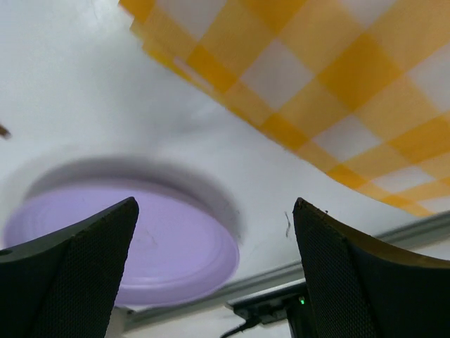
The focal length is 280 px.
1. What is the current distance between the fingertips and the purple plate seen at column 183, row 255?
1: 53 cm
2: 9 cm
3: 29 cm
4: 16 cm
4
